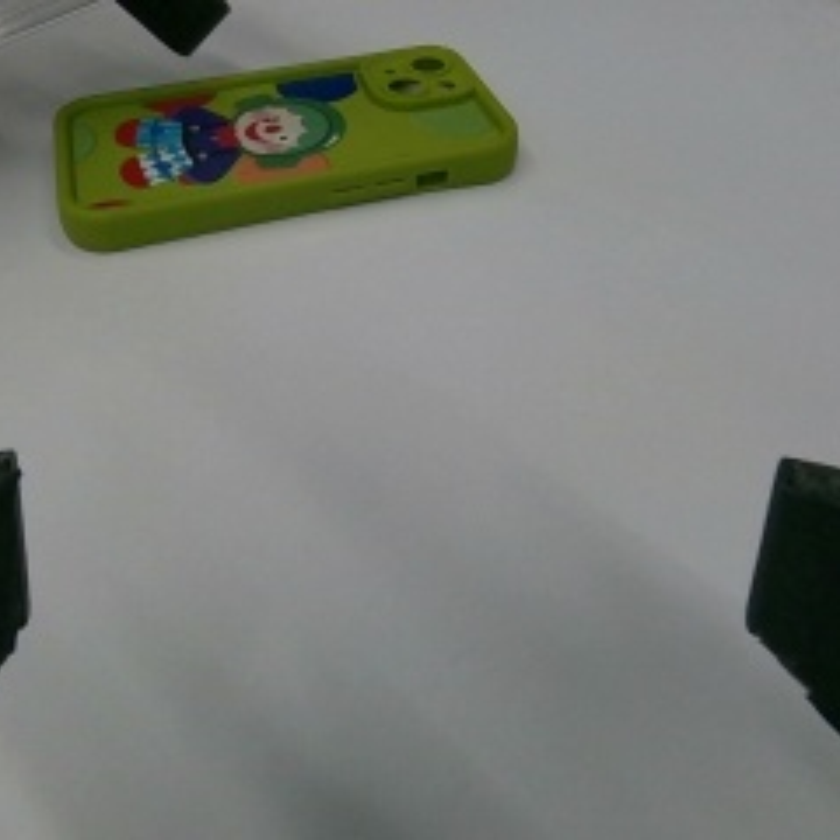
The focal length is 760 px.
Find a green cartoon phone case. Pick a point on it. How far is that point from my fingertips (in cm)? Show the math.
Where the fingertips would meet: at (371, 464), depth ≈ 11.2 cm
Green cartoon phone case: at (204, 155), depth ≈ 25.1 cm
Ahead = object depth - fingertip depth = 25.1 - 11.2 = 13.9 cm
Right of the fingertips ≈ -4.4 cm
Down from the fingertips ≈ -9.4 cm
Distance = √(ahead² + right² + down²) = √(13.9² + (-4.4)² + (-9.4)²) = 17.3 cm
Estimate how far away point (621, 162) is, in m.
0.26
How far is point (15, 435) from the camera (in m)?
0.20
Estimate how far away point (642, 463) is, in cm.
17.9
